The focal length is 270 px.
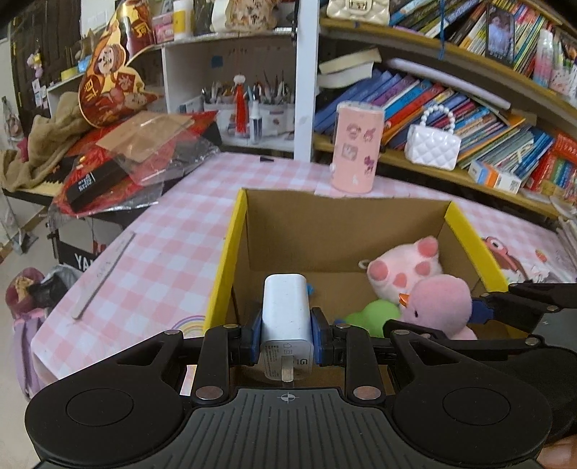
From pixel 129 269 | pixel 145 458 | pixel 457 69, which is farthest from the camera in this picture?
pixel 457 69

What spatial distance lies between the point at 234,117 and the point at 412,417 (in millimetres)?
782

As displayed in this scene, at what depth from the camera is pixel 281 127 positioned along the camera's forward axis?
2.290 ft

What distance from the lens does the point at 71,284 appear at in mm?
920

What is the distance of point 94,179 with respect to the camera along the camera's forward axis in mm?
437

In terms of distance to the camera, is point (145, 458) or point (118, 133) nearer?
point (145, 458)

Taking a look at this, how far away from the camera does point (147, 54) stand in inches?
22.50

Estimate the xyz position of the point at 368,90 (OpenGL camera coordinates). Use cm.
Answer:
(18.2, 36.8, -52.7)

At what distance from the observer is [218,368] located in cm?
7.0

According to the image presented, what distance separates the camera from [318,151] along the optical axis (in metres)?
0.61

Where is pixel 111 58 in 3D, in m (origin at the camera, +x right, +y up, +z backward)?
(-0.497, 0.530, -0.481)

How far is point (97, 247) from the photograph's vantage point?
0.93 meters

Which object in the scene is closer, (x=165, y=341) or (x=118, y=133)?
(x=165, y=341)

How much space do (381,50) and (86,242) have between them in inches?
48.10

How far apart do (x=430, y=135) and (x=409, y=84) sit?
0.13 meters

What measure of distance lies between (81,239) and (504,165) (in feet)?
4.94

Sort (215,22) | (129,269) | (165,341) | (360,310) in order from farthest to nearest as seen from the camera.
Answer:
(215,22) → (129,269) → (360,310) → (165,341)

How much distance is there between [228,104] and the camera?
2.264 feet

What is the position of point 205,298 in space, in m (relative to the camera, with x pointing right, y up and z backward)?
(-0.100, -0.059, -0.305)

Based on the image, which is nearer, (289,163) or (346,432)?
(346,432)

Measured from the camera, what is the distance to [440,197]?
512 millimetres

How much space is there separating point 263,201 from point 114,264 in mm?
249

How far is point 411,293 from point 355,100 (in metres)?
0.55
